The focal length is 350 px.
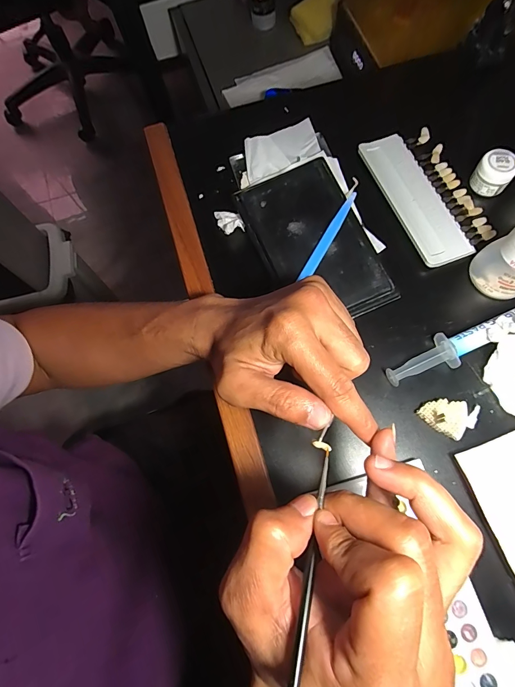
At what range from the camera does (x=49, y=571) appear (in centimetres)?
24.6

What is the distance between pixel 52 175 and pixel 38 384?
153.5cm

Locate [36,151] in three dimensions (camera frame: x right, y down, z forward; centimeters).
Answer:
(-96.0, -83.3, 159.3)

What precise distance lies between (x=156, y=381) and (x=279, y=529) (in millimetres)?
1081

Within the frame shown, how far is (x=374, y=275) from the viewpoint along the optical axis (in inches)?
11.72

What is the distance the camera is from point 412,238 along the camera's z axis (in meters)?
0.32

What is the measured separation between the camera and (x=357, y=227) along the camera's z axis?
0.31 metres

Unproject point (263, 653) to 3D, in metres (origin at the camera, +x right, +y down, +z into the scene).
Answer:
(0.003, 0.130, 0.140)

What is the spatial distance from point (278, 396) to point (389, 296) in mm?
162

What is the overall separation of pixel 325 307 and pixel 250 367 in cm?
5.8

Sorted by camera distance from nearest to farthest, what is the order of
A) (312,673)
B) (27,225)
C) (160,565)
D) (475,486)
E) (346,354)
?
(312,673) < (346,354) < (475,486) < (160,565) < (27,225)

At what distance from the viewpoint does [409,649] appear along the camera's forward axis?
10.9cm

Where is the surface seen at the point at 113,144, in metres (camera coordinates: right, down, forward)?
(-0.595, -0.828, 1.511)

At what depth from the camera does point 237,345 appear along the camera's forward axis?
215 mm

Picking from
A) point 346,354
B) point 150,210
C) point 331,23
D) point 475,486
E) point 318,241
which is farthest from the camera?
point 150,210

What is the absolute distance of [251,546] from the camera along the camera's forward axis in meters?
0.14

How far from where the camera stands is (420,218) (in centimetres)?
32.6

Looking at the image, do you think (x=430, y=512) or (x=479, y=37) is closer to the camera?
(x=430, y=512)

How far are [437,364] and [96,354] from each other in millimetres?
292

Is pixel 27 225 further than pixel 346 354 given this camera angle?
Yes

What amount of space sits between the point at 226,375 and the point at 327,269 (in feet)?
0.49

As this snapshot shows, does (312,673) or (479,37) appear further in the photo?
(479,37)

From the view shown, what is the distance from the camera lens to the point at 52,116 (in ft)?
5.36
